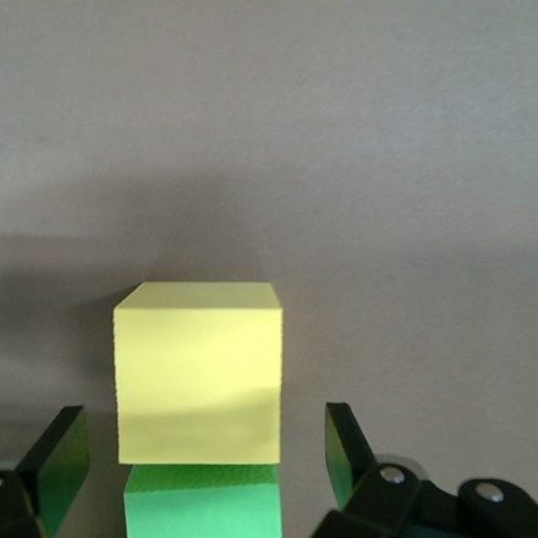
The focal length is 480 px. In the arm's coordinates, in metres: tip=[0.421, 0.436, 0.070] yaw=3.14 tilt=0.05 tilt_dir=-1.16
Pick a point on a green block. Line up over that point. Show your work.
Green block: at (206, 501)
Going straight down, the gripper lands at: (209, 403)
Error right in the picture ~ -0.002 m
Error up in the picture ~ -0.041 m
Picture right, in the arm's axes = (cos(yaw), sin(yaw)) = (cos(3.14), sin(3.14)) = (-1.000, 0.002)
Picture up, in the arm's axes = (-sin(yaw), cos(yaw)) = (-0.002, -1.000)
Move = error right * picture right + error up * picture up = -0.002 * (-1.000, 0.002) + (-0.041) * (-0.002, -1.000) = (0.002, 0.041) m
Target = tip + move = (0.421, 0.436) + (0.002, 0.041) = (0.423, 0.477) m
Length of the move = sqrt(0.002**2 + 0.041**2) = 0.041 m
Lined up before the move (within 0.02 m)? 0.041 >= 0.02, so no
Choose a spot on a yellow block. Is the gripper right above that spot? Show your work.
Yellow block: at (198, 367)
Going straight down, the gripper lands at: (209, 403)
Error right in the picture ~ -0.004 m
Error up in the picture ~ 0.014 m
Picture right, in the arm's axes = (cos(yaw), sin(yaw)) = (cos(3.14), sin(3.14)) = (-1.000, 0.002)
Picture up, in the arm's axes = (-sin(yaw), cos(yaw)) = (-0.002, -1.000)
Move = error right * picture right + error up * picture up = -0.004 * (-1.000, 0.002) + 0.014 * (-0.002, -1.000) = (0.004, -0.014) m
Target = tip + move = (0.421, 0.436) + (0.004, -0.014) = (0.425, 0.422) m
Length of the move = sqrt(0.004**2 + (-0.014)**2) = 0.015 m
Lined up (within 0.02 m)? 0.015 < 0.02, so yes
